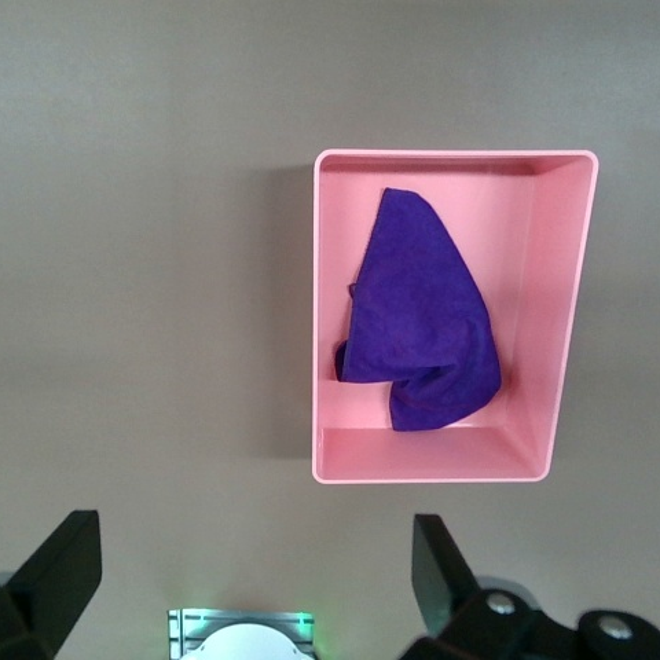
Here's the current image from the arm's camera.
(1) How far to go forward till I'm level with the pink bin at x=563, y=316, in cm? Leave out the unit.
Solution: 33.7
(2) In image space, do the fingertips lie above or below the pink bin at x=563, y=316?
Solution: below
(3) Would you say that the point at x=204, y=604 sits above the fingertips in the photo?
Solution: no
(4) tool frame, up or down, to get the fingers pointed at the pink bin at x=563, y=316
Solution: up
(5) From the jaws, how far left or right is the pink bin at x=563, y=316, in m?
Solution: 0.263 to the right
